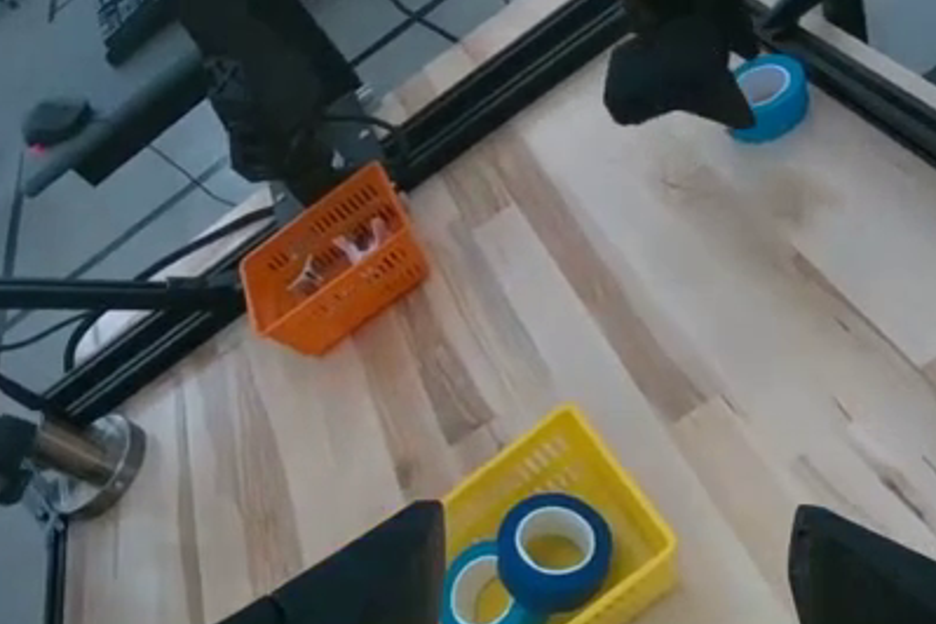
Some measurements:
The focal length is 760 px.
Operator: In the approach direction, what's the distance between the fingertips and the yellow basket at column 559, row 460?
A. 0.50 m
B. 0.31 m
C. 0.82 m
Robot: B.
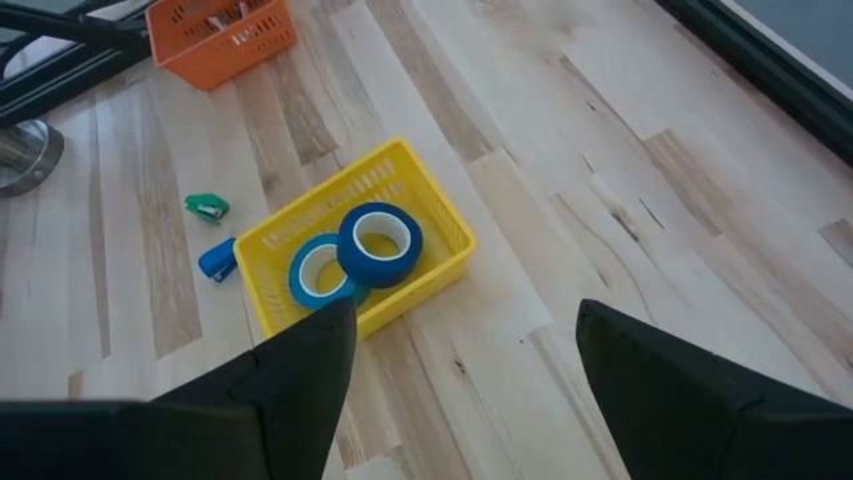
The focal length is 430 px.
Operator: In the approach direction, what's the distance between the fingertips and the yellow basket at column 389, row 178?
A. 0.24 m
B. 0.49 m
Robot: A.
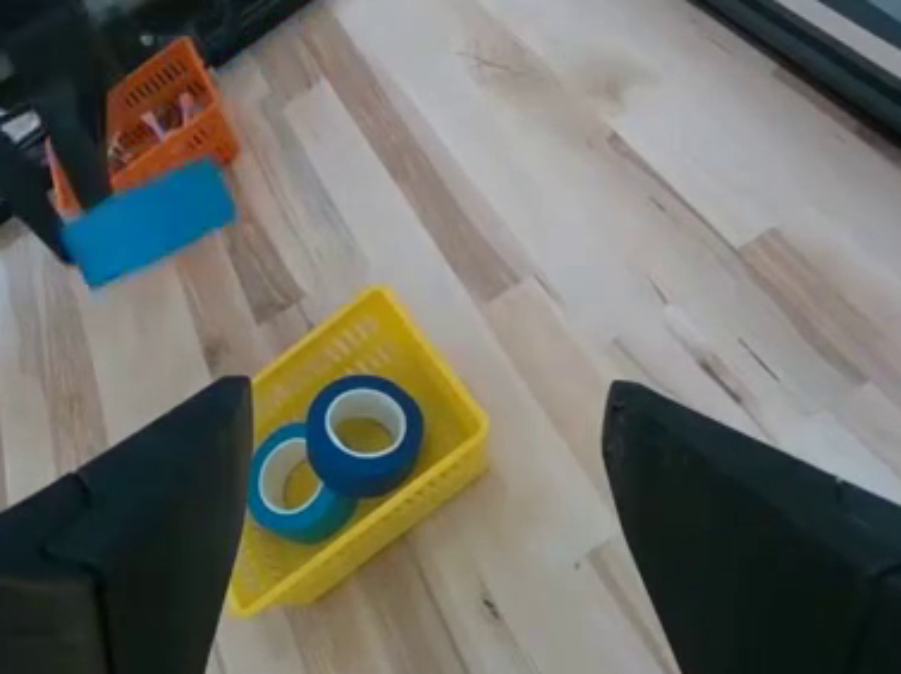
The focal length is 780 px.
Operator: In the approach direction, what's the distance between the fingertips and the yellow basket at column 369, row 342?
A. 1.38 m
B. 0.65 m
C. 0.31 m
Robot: C.
